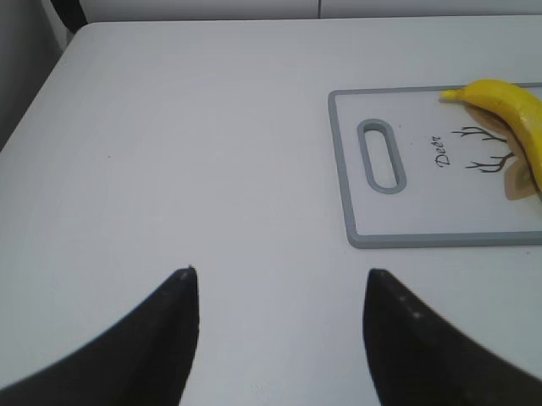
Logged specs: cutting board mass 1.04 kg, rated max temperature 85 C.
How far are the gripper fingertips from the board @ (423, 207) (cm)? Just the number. 32.2
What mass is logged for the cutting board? The cutting board's logged mass is 1.04 kg.
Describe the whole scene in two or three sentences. A white tabletop fills most of the view, with a grey-edged cutting board on the right that has a slot handle and a printed design. A banana lies on the board, partly cut off by the right edge of the photo. Two dark gripper fingers poke in from the bottom.
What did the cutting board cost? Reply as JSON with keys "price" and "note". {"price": null, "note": "can't tell the price from a photo"}
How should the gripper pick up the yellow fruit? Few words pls Gently, around the middle, light squeeze.
